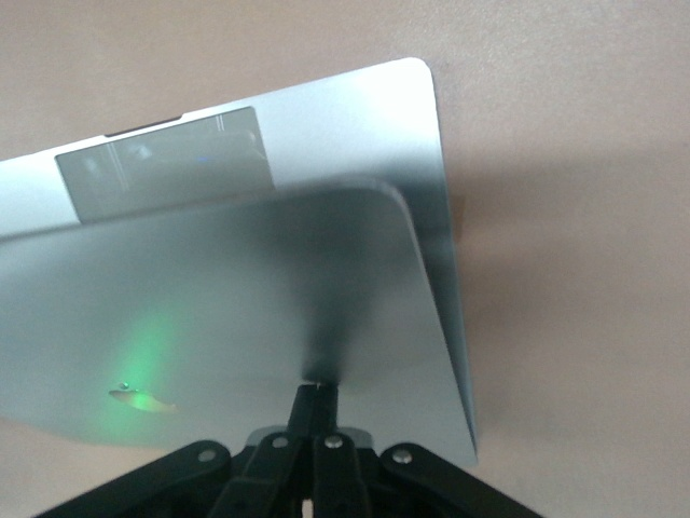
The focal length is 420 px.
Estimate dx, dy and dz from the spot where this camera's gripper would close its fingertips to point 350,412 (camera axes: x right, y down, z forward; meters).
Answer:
(0.012, 0.016, 0.045)

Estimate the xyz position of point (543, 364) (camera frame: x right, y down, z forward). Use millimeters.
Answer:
(100, 53, 211)

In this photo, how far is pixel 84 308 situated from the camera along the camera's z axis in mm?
188

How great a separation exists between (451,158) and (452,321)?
3.17 inches

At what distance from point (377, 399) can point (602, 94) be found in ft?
0.536

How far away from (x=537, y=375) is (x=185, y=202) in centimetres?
20.8

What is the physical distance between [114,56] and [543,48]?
212 mm

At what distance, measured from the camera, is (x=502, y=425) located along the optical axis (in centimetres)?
22.8

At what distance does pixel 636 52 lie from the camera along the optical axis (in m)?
0.160

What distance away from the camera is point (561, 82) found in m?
0.170

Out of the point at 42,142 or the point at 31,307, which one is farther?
the point at 42,142

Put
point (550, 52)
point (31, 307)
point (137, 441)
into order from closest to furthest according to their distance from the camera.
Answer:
point (550, 52)
point (31, 307)
point (137, 441)

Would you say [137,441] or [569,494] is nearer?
[569,494]

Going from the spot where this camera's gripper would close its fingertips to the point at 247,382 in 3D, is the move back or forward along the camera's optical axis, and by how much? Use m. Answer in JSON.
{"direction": "forward", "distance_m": 0.041}

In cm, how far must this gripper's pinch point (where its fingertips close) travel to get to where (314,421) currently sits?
3.3

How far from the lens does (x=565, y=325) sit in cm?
20.1

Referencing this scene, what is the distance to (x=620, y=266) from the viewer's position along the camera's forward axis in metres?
0.186

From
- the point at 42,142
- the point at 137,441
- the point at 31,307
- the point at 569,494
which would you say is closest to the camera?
the point at 31,307

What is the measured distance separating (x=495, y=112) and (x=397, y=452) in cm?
14.4

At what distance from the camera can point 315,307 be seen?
0.161m

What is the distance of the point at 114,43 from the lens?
0.716ft

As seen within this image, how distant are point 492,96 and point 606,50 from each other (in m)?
0.044

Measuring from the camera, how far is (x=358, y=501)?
87 mm

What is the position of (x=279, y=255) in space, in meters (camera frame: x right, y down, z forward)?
(-0.024, -0.002, 0.148)

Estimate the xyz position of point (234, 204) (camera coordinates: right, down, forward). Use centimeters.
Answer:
(-3.8, -1.9, 14.0)

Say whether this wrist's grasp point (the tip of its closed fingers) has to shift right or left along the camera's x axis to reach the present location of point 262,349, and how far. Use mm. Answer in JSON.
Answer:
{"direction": "left", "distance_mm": 27}
